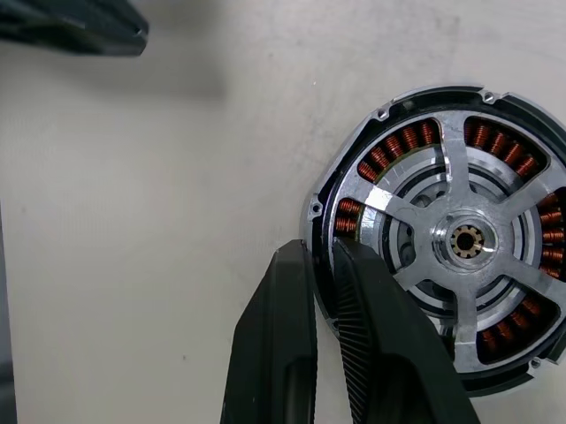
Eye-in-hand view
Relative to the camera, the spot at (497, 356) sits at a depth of 10cm.
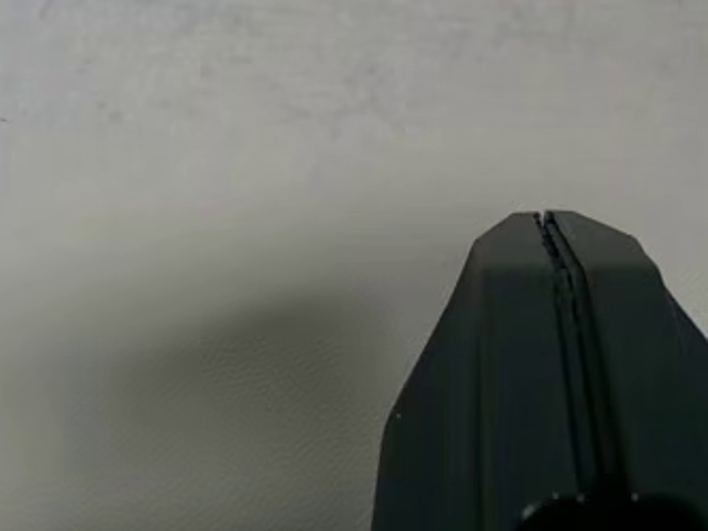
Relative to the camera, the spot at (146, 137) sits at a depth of 15cm.
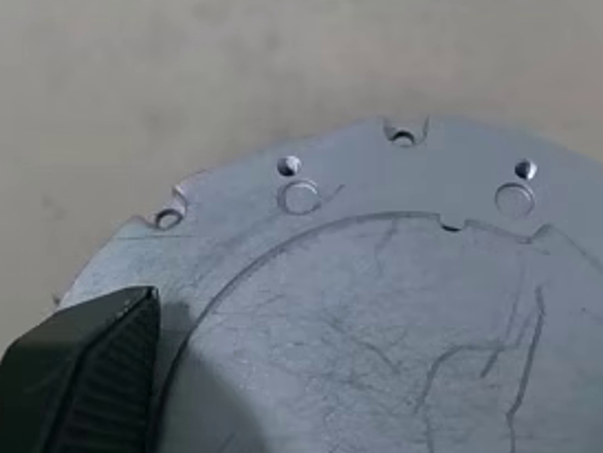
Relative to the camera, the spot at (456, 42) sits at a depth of 16cm.
